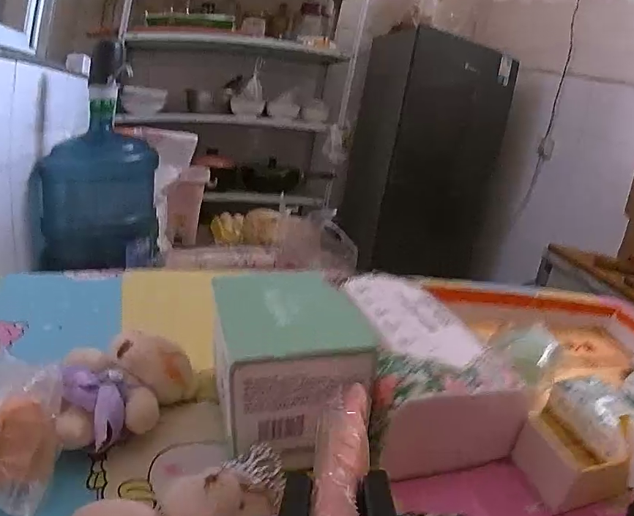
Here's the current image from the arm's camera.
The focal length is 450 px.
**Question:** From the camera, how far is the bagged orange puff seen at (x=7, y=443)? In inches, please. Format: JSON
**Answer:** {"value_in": 5}

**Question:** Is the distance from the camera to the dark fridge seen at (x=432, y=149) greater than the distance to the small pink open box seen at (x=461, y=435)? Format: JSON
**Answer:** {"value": true}

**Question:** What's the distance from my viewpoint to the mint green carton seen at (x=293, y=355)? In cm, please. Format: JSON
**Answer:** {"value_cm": 18}

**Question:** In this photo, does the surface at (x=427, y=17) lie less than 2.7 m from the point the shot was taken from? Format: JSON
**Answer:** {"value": true}

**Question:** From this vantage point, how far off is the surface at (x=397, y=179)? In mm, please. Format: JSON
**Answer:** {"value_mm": 1940}

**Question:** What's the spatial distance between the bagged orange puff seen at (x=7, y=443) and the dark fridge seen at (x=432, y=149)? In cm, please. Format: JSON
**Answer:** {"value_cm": 198}

